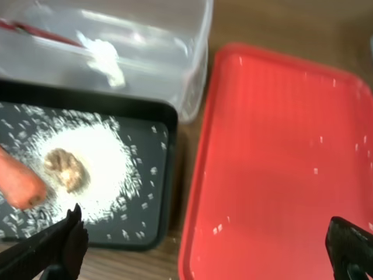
Operator: Compute the depth difference, the surface at x=239, y=40 minus the surface at x=7, y=172. (Unit: inches) Leave out the unit.
Robot: 7.8
Operator: Tell me the distance from the viewpoint to the orange carrot @ x=5, y=166. (Unit: inches) Leave out the unit.
Robot: 11.0
Operator: Measure how far the orange carrot @ x=5, y=166 and the surface at x=70, y=200 are from each other. (Unit: inches) Leave out the unit.
Robot: 2.9
